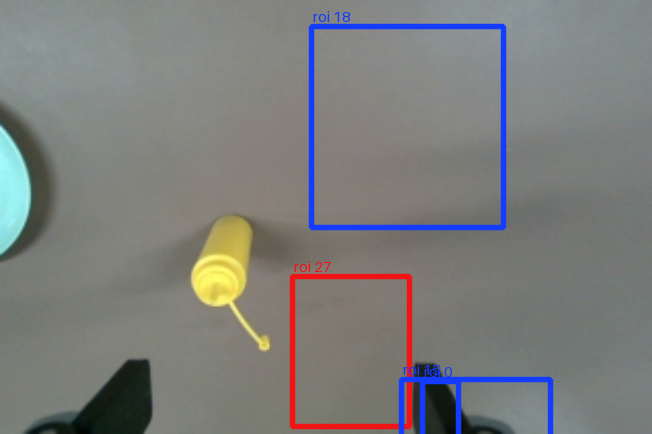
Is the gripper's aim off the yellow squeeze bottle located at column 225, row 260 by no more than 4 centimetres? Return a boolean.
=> False
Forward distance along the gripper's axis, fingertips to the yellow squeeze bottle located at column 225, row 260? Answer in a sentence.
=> Along where the gripper points, the separation between its tips and the yellow squeeze bottle located at column 225, row 260 is 24.0 centimetres.
